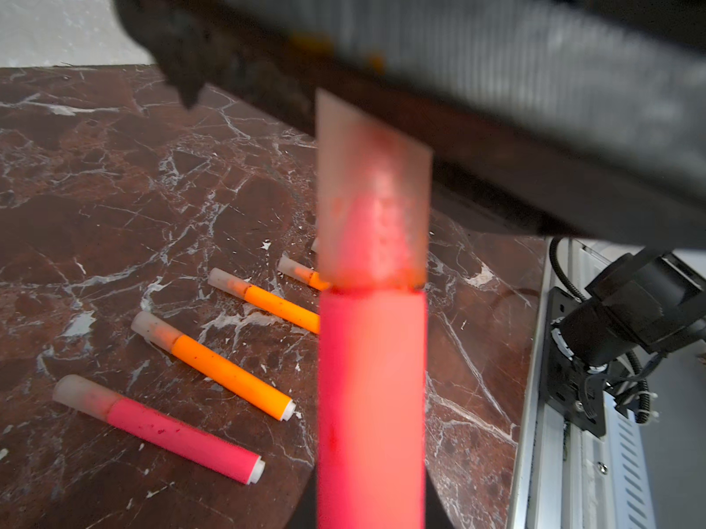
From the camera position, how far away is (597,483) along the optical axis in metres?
0.259

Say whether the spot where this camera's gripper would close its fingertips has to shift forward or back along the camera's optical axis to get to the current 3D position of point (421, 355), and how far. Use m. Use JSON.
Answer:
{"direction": "back", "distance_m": 0.042}

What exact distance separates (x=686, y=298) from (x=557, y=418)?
0.154m

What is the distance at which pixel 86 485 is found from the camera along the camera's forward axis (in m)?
0.179

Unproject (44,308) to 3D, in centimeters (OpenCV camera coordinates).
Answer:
(-22.4, 3.0, 23.2)

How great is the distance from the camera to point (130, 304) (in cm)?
25.1

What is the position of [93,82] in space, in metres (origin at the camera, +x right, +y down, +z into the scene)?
(-0.355, -0.234, 0.430)

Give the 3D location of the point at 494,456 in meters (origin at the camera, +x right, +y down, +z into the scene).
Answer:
(0.124, 0.157, 0.253)

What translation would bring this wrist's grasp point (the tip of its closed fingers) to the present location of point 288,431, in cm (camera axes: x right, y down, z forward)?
(-5.2, 6.5, 12.9)

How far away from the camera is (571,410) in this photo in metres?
0.294

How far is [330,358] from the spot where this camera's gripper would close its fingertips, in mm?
56

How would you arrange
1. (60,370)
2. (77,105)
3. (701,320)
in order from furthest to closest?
(77,105), (701,320), (60,370)

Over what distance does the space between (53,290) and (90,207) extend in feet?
0.303

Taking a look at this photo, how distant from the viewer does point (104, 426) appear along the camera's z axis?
0.198m

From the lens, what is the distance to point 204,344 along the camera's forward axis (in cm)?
24.6

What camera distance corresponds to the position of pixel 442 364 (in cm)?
29.8

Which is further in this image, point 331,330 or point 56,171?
point 56,171

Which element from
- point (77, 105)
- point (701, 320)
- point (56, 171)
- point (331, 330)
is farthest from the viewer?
point (77, 105)

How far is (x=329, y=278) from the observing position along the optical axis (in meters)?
0.050

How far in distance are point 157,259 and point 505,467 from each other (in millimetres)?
353

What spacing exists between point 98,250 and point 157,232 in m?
0.047

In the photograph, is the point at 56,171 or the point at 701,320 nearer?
the point at 701,320

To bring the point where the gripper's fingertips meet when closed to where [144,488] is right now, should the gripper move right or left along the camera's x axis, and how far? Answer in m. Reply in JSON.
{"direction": "left", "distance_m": 0.127}

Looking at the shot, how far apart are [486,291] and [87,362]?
16.05 inches

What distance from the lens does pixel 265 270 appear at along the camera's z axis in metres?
0.310

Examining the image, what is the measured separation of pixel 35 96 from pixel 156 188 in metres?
0.198
